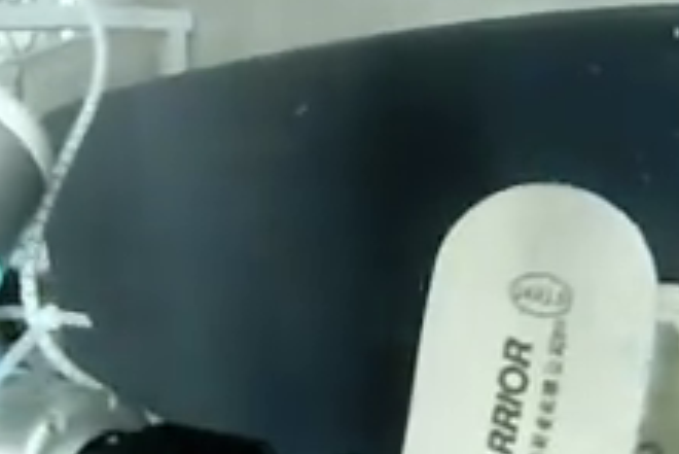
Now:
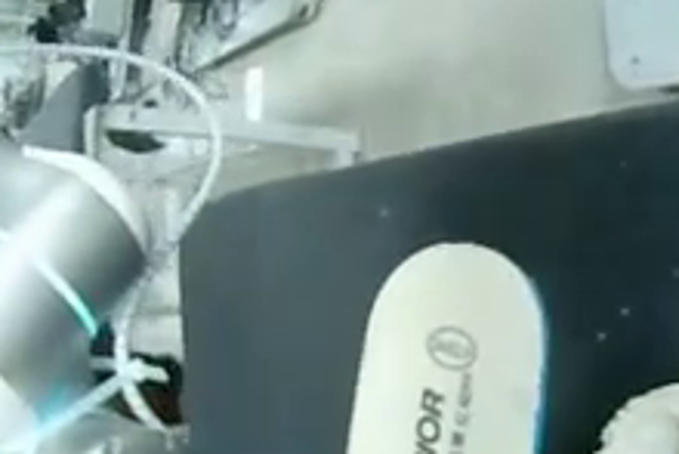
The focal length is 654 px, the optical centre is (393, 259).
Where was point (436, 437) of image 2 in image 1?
[523, 387]
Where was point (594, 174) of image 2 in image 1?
[557, 75]
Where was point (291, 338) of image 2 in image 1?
[190, 247]
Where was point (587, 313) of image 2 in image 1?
hidden
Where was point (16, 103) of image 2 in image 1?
out of view
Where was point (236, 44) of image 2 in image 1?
out of view
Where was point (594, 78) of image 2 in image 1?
out of view
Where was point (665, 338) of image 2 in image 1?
hidden
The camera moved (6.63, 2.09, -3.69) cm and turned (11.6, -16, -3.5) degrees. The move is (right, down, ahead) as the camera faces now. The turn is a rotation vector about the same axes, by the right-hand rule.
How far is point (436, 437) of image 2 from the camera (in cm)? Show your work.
In image 1: (523, 387)
Lens distortion: small
With the camera's turn undone = (523, 387) rotated by (-11.6, 16, 3.5) degrees = (733, 571)
Parallax in x = 733 - 436 = 297 px
Pixels from centre = 733 - 393 = 340 px
Depth = (focal length * move right - pixels from centre * move ahead) / parallax = (654 * 6.63 - 340 * (-3.69)) / 297 = (4336.02 - (-1254.6)) / 297 = 5590.62 / 297 = 18.8 cm
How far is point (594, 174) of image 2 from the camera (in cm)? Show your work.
In image 1: (557, 75)
Lens distortion: too large to triangulate
Estimated depth ≈ 32.3 cm
